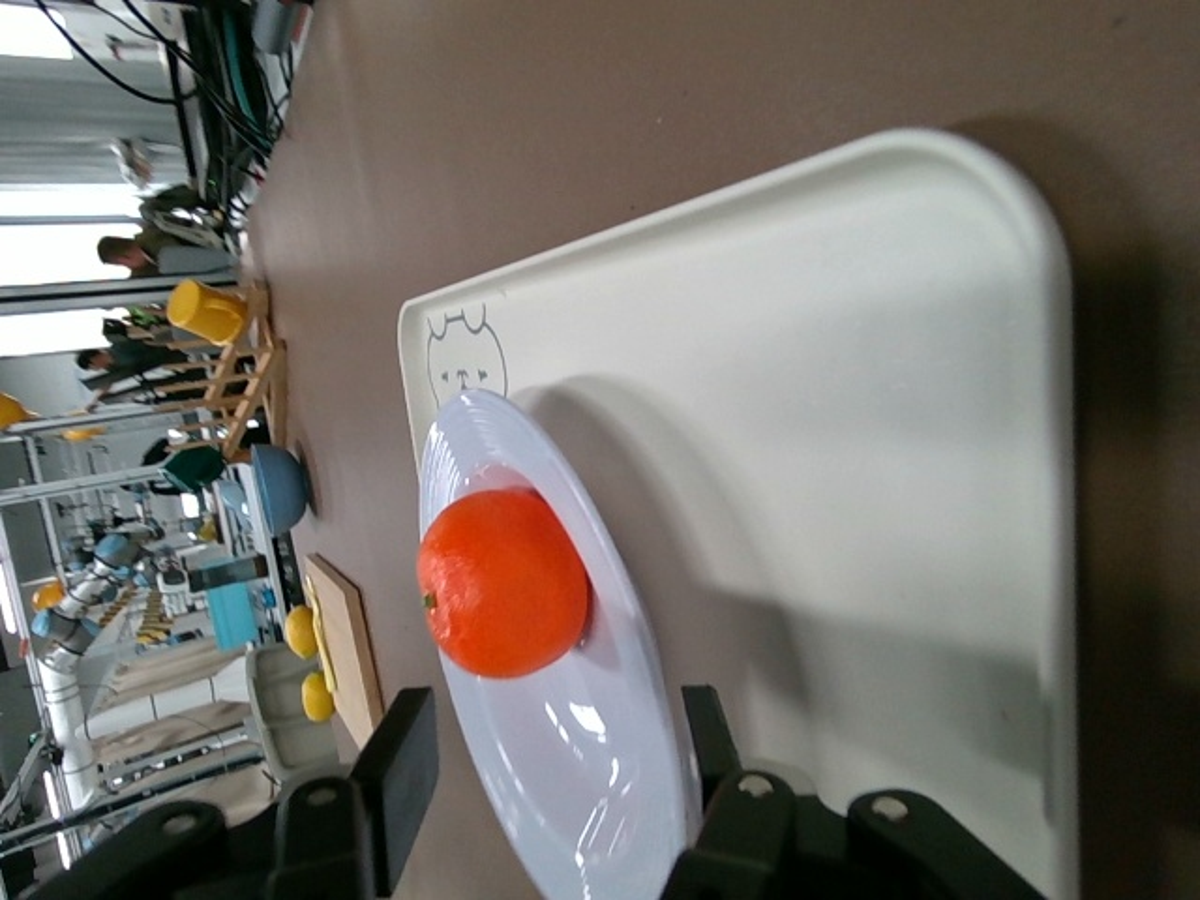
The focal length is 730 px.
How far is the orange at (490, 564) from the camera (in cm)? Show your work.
Physical span ≈ 6.9 cm
Opposite edges: (458, 499), (541, 665)
Span in the image = sqrt((541 - 458)^2 + (665 - 499)^2) = 186 px
Depth = focal length * physical span / span in the image = 730 * 6.9 / 186 = 27.1 cm
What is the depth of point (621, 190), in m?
0.236
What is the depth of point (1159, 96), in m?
0.109
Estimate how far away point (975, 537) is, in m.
0.145
